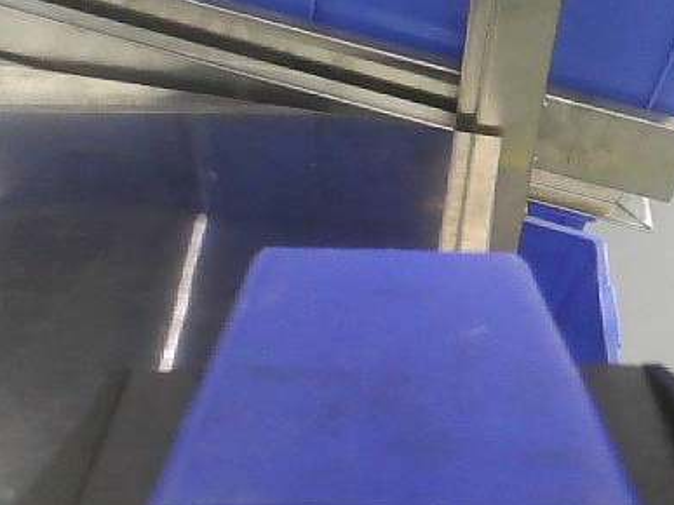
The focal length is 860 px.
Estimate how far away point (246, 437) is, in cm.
7.8
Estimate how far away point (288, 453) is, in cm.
7.5
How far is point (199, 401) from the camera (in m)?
0.08
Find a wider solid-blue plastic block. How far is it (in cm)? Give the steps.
Position in the image: (392, 464)
Opposite edges: (176, 443), (608, 443)
Apparent size = 608 − 176 = 432 px
True size ≈ 3.9 cm
Depth = focal length × true size / apparent size = 860 × 3.9 / 432 = 7.8 cm
